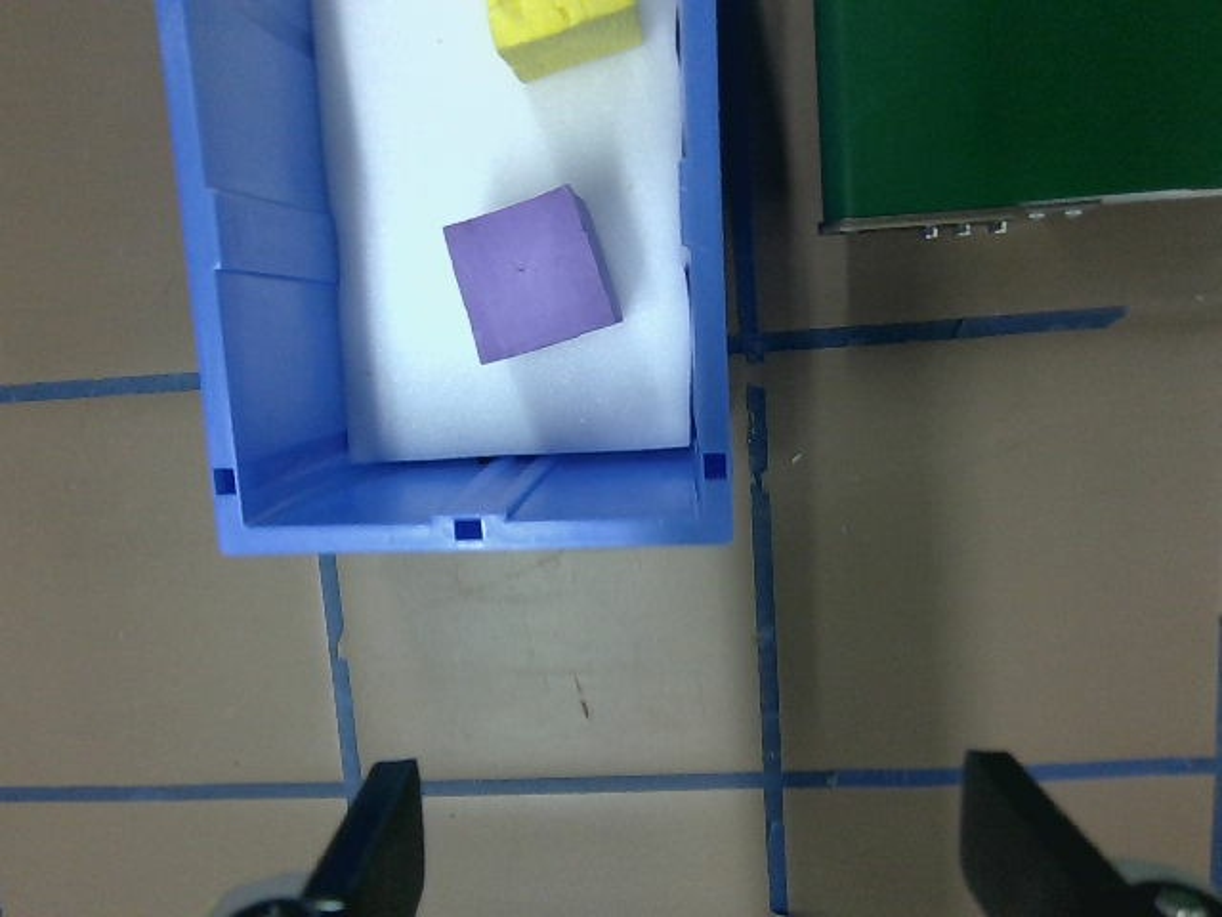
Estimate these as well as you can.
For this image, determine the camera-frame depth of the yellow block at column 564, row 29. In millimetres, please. ~353 millimetres
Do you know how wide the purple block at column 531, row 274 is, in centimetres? ~6.1 centimetres
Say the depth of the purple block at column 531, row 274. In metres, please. ~0.368 metres
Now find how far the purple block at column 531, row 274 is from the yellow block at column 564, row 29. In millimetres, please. ~97 millimetres
